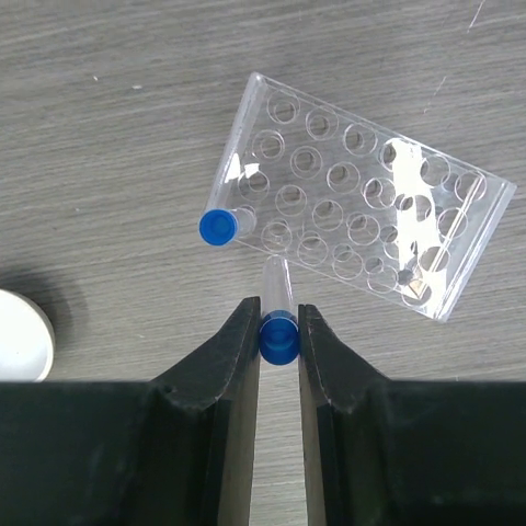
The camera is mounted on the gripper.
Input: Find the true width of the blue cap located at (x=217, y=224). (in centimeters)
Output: ~1.4 centimeters
